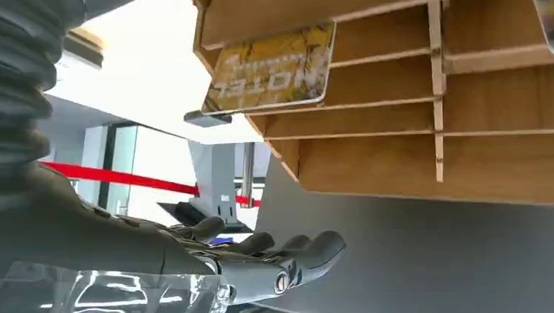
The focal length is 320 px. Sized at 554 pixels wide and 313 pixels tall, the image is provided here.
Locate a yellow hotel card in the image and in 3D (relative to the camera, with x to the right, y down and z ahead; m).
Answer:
[274,68], at (-0.001, -0.035, 0.129)

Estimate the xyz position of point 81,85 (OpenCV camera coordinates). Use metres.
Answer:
(-0.277, -0.101, 0.443)

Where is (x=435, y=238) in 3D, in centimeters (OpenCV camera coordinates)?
(13.0, 6.7, 26.7)

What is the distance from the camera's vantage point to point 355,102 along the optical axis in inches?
6.48

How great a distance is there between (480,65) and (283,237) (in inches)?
9.02

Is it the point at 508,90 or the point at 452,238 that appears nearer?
the point at 508,90

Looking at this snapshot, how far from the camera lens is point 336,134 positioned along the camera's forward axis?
19.1 cm

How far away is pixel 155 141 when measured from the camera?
360.2 centimetres

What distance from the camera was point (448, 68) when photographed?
6.09 inches

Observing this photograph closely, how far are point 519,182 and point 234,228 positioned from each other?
4.987 feet

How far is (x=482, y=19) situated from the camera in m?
0.128

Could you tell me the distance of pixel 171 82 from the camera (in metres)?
0.417

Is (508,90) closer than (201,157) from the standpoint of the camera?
Yes

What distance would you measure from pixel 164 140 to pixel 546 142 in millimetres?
3800

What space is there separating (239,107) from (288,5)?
0.049m

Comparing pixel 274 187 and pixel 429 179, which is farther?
pixel 274 187

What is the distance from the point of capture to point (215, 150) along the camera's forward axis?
1633 mm

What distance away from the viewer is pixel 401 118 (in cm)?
17.8
